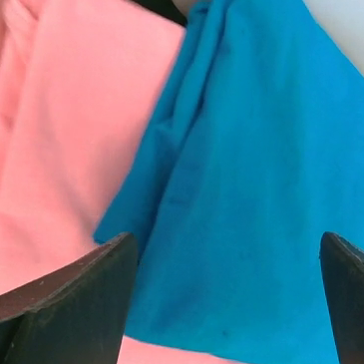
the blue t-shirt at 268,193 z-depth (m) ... 0.21
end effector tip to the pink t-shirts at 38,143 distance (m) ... 0.09
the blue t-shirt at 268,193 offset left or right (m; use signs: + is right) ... +0.02
